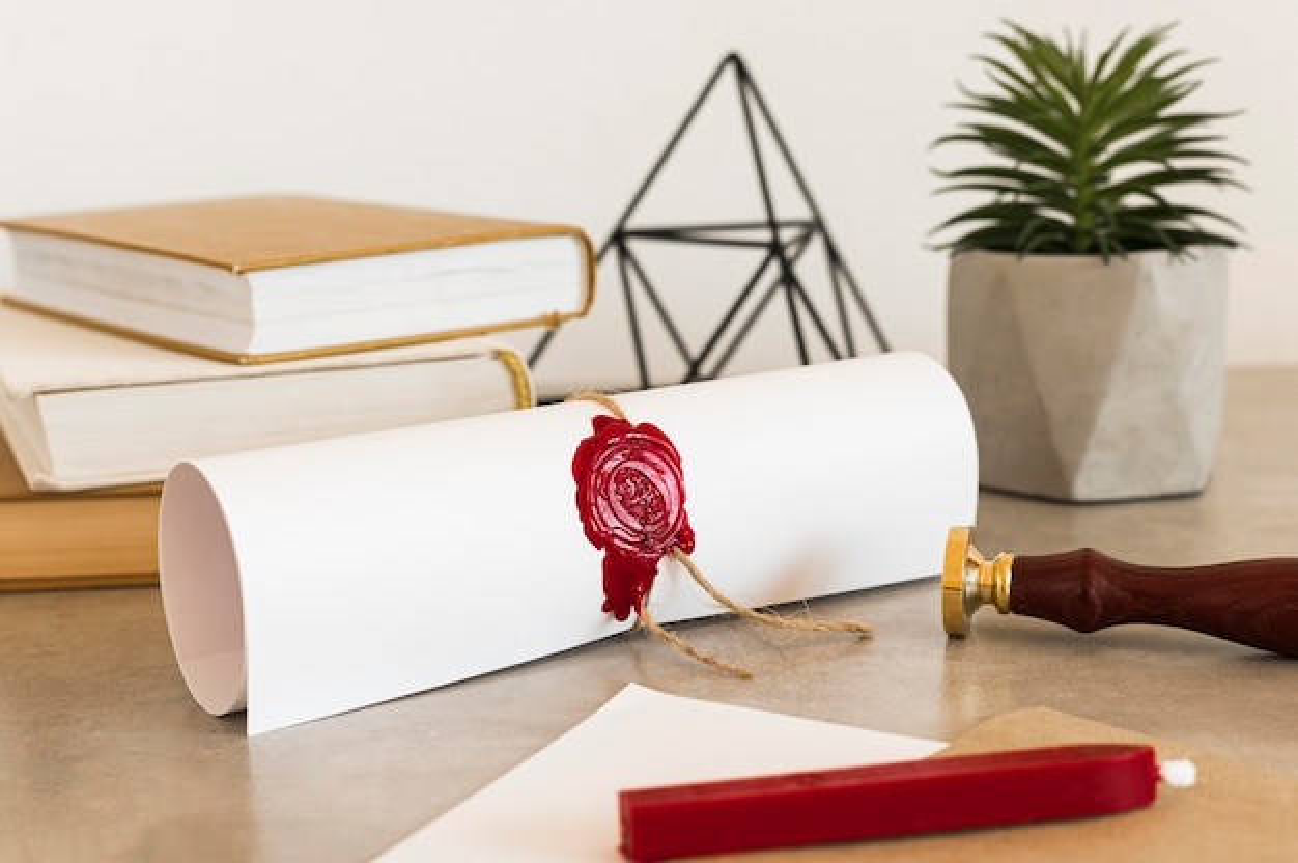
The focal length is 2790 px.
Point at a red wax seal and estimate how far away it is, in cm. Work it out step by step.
Position in the image: (631, 507)
Edge pixels: (625, 420), (637, 613)
Span in the image = sqrt((637 - 625)^2 + (613 - 420)^2) = 193 px
True span: about 4.7 cm
Distance = focal length * true span / span in the image = 2790 * 4.7 / 193 = 67.9 cm
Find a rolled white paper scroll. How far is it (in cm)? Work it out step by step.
Position in the image: (515, 540)
Edge pixels: (166, 608), (975, 447)
Span in the image = sqrt((975 - 166)^2 + (608 - 447)^2) = 825 px
True span: about 20.0 cm
Distance = focal length * true span / span in the image = 2790 * 20.0 / 825 = 67.6 cm
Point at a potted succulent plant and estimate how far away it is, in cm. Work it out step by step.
Position in the image: (1089, 268)
Edge pixels: (1081, 40), (1097, 500)
Span in the image = sqrt((1097 - 1081)^2 + (500 - 40)^2) = 460 px
True span: about 13.5 cm
Distance = focal length * true span / span in the image = 2790 * 13.5 / 460 = 81.9 cm
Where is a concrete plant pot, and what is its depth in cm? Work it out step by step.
Position in the image: (1091, 370)
Edge pixels: (948, 332), (1222, 405)
Span in the image = sqrt((1222 - 948)^2 + (405 - 332)^2) = 284 px
True span: about 8.3 cm
Distance = focal length * true span / span in the image = 2790 * 8.3 / 284 = 81.5 cm
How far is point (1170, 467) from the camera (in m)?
0.821
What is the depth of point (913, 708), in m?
0.653
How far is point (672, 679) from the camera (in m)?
0.676
